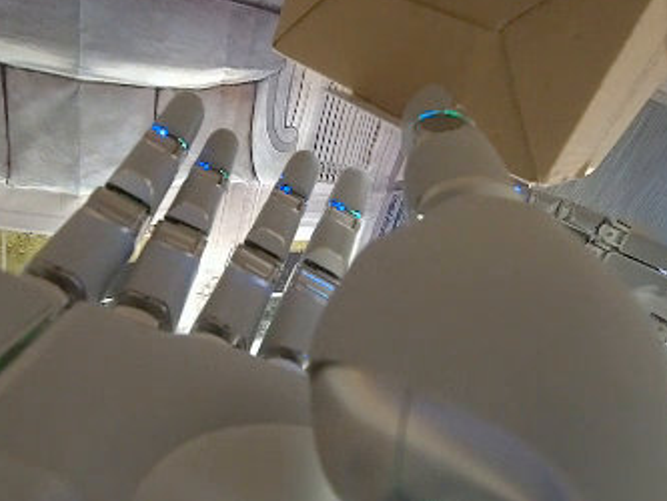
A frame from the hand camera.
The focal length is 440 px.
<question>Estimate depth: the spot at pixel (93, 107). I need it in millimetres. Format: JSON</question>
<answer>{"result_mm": 543}</answer>
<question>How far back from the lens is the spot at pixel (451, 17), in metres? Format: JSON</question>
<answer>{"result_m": 0.174}</answer>
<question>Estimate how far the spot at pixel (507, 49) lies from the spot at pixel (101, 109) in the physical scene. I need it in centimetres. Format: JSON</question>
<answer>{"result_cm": 54.2}</answer>
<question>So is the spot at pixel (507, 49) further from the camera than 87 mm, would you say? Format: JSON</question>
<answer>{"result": true}</answer>
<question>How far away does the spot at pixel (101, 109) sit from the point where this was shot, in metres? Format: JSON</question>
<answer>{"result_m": 0.549}</answer>
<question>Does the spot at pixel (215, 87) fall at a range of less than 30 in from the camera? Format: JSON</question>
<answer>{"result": true}</answer>
